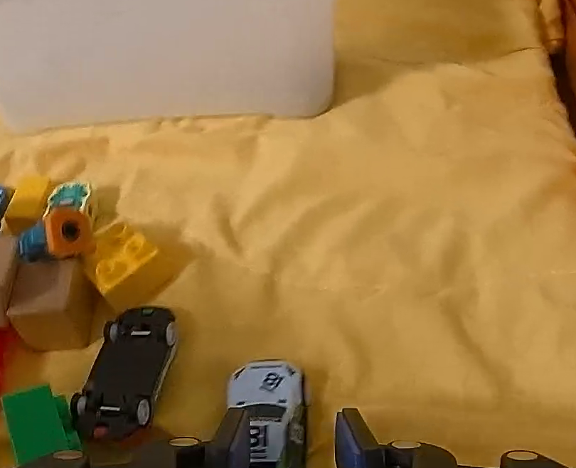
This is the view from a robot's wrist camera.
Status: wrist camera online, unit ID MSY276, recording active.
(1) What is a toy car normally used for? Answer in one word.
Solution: Play
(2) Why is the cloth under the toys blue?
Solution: It's yellow, not blue.
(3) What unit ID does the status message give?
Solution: The unit ID is MSY276.
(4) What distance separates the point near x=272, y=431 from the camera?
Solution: About 16.0 cm.
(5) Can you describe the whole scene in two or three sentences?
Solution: A wrinkled yellow cloth covers the surface, with part of a large white object at the top left. Colorful blocks, tan cubes and a black toy car are gathered on the left, and another dark, car-like object sits near the bottom. Dark gripper parts show along the bottom edge.
